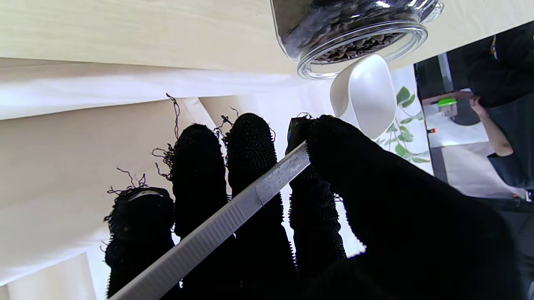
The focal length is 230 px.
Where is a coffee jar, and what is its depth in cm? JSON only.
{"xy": [331, 30], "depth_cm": 15.3}
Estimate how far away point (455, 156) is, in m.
2.577
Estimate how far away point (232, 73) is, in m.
0.538
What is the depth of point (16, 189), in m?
0.300
